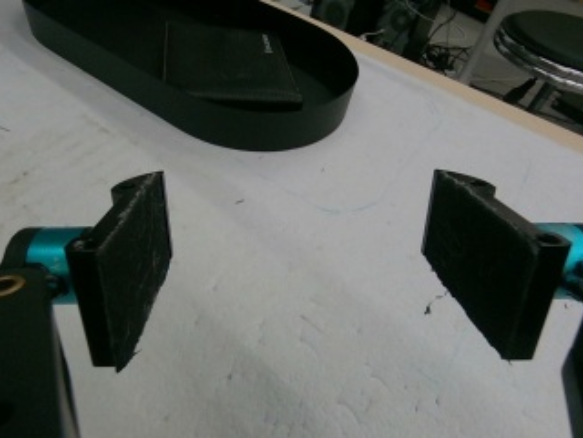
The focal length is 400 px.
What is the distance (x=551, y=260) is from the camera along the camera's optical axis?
7.5 centimetres

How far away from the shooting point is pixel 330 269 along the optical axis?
20.3 cm

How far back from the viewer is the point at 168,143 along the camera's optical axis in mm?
247

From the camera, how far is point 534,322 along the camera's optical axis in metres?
0.080

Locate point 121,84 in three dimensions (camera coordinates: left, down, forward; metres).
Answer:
(0.118, -0.093, 0.266)

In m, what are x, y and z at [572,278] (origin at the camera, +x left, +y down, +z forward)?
(-0.056, 0.012, 0.082)

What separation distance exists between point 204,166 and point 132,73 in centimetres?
8.3

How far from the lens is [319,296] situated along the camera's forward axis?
19.1cm

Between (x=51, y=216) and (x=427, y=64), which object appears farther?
(x=427, y=64)

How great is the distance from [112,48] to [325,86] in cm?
17.6

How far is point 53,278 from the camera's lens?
0.076 meters

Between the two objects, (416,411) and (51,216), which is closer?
(416,411)

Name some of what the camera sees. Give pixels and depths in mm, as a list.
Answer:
- tray (263,137): 247 mm

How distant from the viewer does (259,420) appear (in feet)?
0.490

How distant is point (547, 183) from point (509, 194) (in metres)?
0.039

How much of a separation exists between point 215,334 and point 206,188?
89 mm

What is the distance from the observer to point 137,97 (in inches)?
10.35

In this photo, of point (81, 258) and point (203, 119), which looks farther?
point (203, 119)
